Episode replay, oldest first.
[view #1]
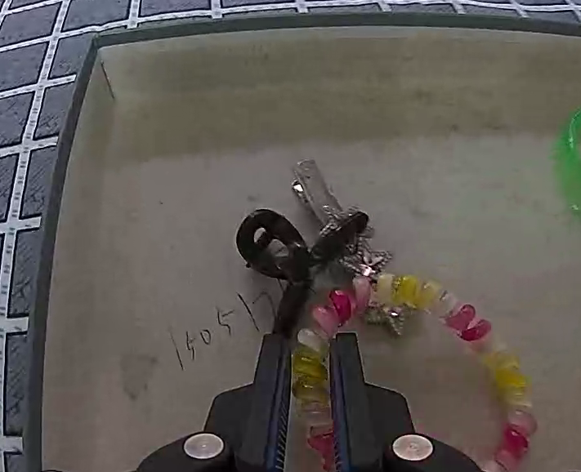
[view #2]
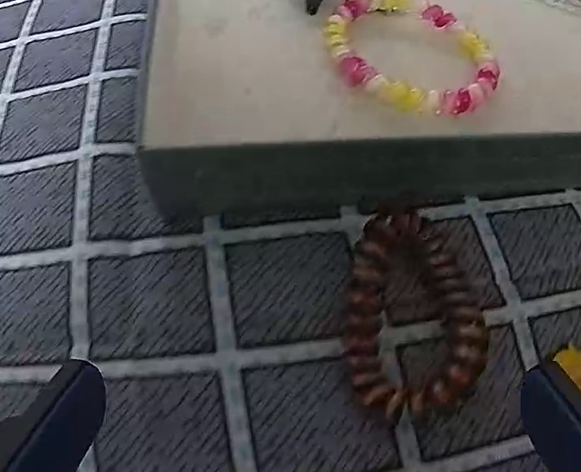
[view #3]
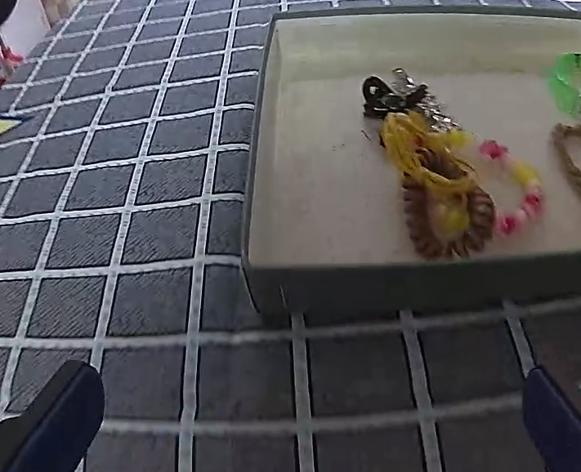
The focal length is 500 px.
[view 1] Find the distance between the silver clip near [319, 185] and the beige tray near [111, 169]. about 7.6 centimetres
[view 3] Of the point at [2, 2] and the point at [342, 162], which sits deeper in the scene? the point at [2, 2]
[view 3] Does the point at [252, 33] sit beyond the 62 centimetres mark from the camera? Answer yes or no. no
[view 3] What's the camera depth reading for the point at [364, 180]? about 23.3 centimetres
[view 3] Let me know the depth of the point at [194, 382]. about 17.8 centimetres
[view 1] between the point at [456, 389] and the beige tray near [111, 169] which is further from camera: the beige tray near [111, 169]
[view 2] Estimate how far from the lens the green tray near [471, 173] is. about 14.7 centimetres
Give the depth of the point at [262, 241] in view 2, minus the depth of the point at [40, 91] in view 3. -19.0 centimetres
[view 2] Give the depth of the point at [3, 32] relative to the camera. about 20.4 centimetres
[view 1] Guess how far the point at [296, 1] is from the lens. about 23.9 centimetres
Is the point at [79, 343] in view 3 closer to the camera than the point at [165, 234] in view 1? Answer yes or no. no
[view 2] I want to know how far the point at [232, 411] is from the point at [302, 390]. about 1.9 centimetres
